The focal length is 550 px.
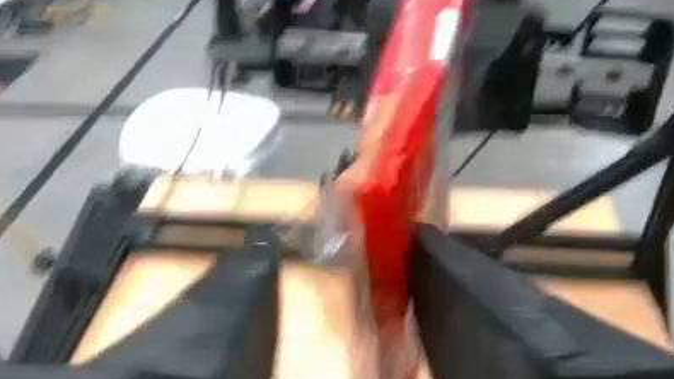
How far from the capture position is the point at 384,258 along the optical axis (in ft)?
0.332

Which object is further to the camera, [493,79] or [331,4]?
[331,4]

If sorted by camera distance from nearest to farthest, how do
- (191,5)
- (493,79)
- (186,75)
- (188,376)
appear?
(188,376)
(493,79)
(186,75)
(191,5)

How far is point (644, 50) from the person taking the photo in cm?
25.3

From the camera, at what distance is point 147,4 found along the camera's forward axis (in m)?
4.198

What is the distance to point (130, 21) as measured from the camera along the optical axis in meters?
3.924

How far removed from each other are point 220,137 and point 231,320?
143.7 cm

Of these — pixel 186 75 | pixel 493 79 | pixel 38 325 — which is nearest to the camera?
pixel 493 79

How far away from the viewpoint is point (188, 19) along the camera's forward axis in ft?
12.730

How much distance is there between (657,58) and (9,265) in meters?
2.265

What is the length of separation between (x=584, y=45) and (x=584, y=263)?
0.586m

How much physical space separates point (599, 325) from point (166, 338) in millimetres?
51

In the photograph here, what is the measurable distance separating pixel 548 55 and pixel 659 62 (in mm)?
47

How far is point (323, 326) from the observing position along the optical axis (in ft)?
2.354

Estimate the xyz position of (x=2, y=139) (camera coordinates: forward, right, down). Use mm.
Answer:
(2737, -1734, -259)

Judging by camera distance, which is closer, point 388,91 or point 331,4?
point 388,91

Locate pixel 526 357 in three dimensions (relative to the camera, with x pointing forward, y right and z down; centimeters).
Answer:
(6.4, 2.1, 1.9)

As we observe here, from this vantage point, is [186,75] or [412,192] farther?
[186,75]

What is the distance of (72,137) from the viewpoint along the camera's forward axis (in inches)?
103.75

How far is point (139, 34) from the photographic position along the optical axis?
373.6cm

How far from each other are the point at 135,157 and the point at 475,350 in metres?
1.517

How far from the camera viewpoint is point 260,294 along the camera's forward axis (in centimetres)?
7.4

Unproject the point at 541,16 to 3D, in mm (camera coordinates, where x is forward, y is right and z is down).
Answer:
(239, 88, -75)
